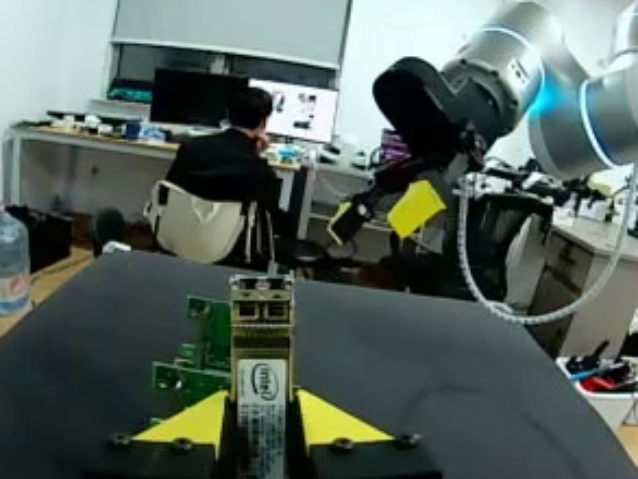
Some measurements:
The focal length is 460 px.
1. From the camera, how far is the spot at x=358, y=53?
286.5 cm.
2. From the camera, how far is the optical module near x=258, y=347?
11.4 cm.
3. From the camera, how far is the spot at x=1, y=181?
227.0 cm.
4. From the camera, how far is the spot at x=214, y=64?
298.9 cm.
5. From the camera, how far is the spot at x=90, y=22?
276.1 cm.
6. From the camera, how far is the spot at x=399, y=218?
32.4 cm.
